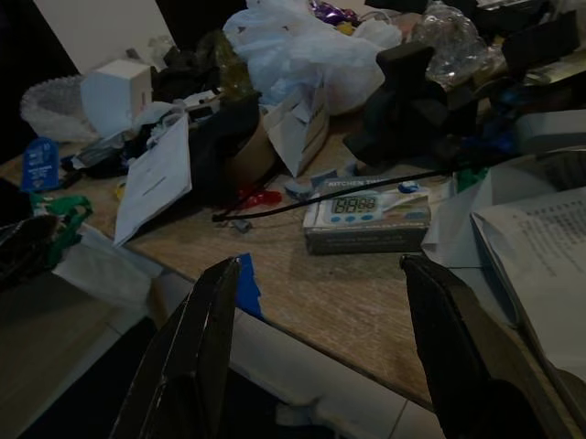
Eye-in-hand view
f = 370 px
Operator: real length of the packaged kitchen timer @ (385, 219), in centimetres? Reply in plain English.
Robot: End to end, the packaged kitchen timer @ (385, 219) spans about 8.1 centimetres.
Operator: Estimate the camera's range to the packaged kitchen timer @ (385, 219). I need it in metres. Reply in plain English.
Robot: The distance between the lens and the packaged kitchen timer @ (385, 219) is 0.229 metres.
